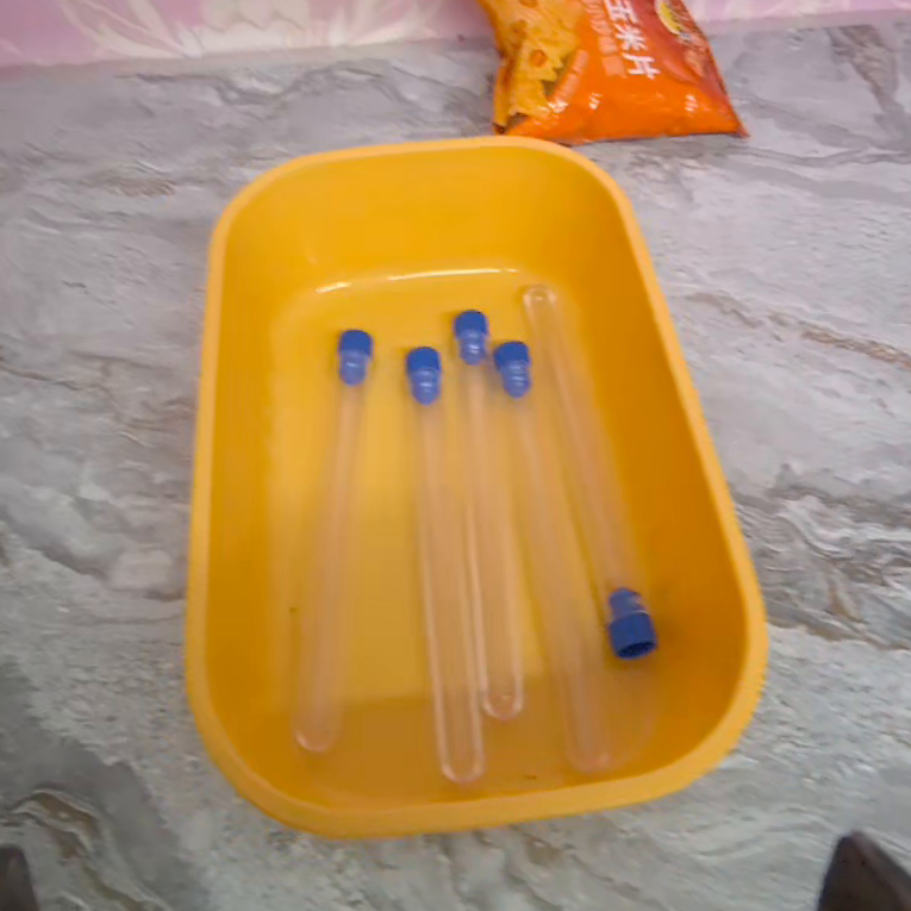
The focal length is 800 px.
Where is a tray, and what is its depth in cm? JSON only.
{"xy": [413, 218], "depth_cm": 36.0}
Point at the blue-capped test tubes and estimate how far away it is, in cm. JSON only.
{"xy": [443, 575], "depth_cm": 30.3}
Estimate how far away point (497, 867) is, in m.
0.26
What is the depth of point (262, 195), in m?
0.33
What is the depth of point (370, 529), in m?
0.32
